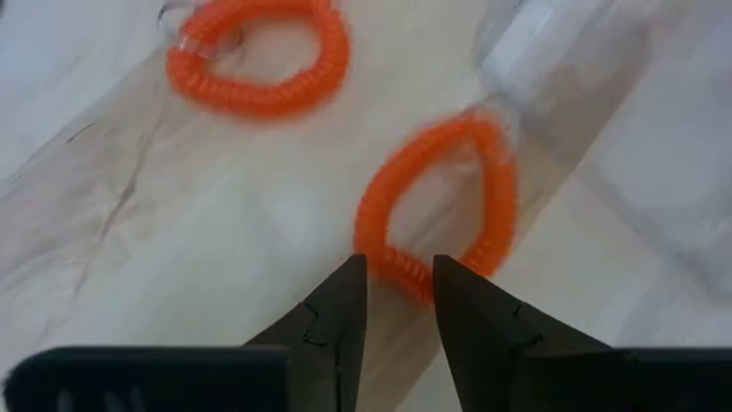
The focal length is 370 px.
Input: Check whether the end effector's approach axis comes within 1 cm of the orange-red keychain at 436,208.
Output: No
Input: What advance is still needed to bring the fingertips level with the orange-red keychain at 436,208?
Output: Approx. 0.9 cm
